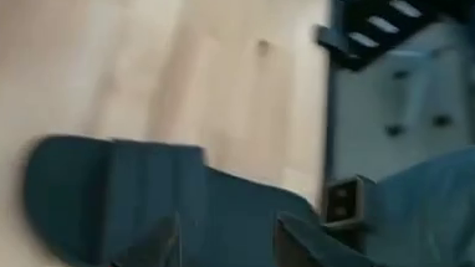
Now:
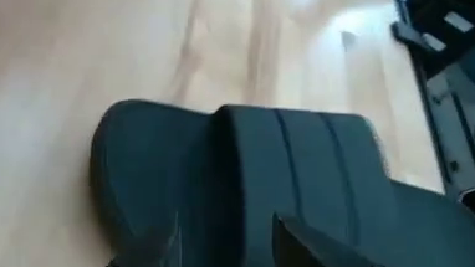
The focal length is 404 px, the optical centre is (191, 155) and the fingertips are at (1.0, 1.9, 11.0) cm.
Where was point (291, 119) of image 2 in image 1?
[150, 152]
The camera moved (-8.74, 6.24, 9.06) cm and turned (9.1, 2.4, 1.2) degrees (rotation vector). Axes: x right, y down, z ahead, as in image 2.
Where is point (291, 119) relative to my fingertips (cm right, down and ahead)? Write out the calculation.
Same point in image 1: (150, 152)
Lens distortion: small
Without the rotation = (150, 152) rotated by (-9.1, -2.4, -1.2) degrees = (133, 218)
Disparity in x = 133 − 291 = -158 px
Pixels from centre = 133 − 191 = -58 px
Depth = (focal length × move right − pixels from centre × move ahead) ÷ disparity = (404 × (-8.74) − (-58) × 9.06) ÷ (-158) = (-3530.96 − (-525.48)) ÷ (-158) = -3005.48 ÷ (-158) = 19.0 cm
Right of the camera = (x − centre x) × depth ÷ focal length = (291 − 191) × 19.0 ÷ 404 = 4.7 cm
Down from the camera = (y − centre y) × depth ÷ focal length = (119 − 155) × 19.0 ÷ 404 = -1.7 cm
Offset = (right, down, depth) − fingertips = (4.7, -1.7, 19.0) − (1.0, 1.9, 11.0) = (3.7, -3.6, 8.0) cm
If I closed now, would that point be between the fingertips? no
